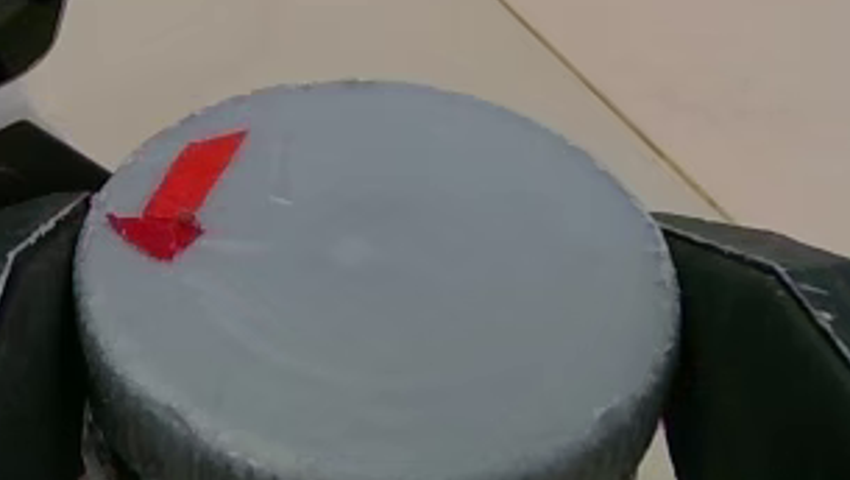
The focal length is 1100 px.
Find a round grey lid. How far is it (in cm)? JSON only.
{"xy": [380, 319], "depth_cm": 8.1}
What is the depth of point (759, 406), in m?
0.077
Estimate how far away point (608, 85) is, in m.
0.460
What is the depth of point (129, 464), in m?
0.081
